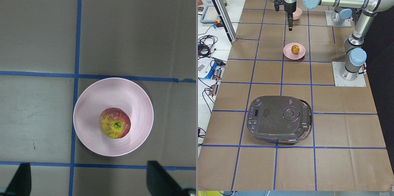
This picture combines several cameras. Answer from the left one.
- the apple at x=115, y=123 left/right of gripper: right
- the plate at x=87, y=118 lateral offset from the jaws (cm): 2.7 right
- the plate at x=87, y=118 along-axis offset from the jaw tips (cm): 32.8
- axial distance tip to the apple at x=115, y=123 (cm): 25.8
